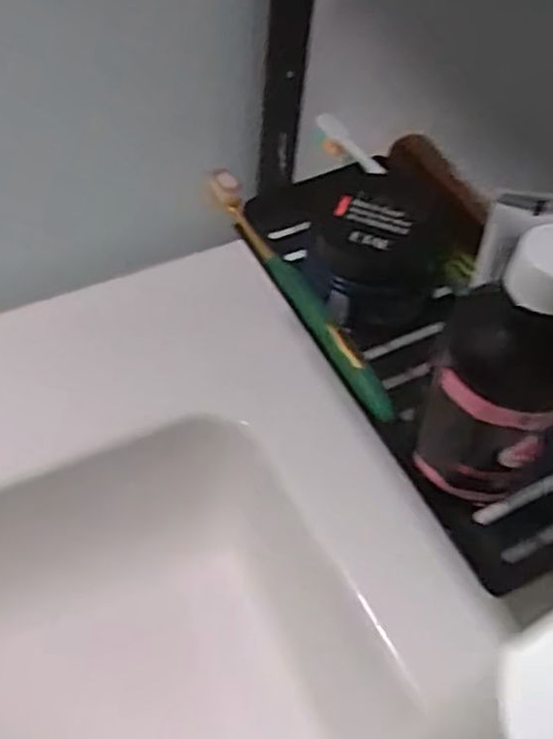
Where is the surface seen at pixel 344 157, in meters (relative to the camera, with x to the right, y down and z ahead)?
(0.043, -0.135, 0.482)

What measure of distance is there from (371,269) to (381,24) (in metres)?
0.22

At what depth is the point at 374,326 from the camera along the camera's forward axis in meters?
0.39

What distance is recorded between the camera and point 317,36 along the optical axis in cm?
55.2

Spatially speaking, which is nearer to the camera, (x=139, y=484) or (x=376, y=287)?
(x=376, y=287)

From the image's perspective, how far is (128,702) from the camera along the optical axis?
0.52m

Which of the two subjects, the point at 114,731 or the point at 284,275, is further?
the point at 114,731

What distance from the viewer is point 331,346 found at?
1.254 feet

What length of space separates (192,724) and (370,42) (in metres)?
0.49

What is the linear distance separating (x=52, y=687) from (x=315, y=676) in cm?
18.1

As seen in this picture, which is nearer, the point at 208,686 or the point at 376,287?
the point at 376,287

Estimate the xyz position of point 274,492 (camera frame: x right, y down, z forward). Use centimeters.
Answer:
(-0.1, 8.4, 51.9)

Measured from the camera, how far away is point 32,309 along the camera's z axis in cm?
56.1

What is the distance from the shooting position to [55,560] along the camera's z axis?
0.53 m

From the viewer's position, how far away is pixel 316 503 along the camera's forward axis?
51.8 cm

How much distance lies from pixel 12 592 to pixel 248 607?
16.5 centimetres

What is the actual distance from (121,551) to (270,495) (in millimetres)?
115

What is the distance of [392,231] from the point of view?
381mm

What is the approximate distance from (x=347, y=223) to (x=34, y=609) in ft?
1.13

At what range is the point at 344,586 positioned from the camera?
0.52m

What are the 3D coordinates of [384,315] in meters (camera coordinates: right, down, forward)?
(0.055, -0.027, 0.385)
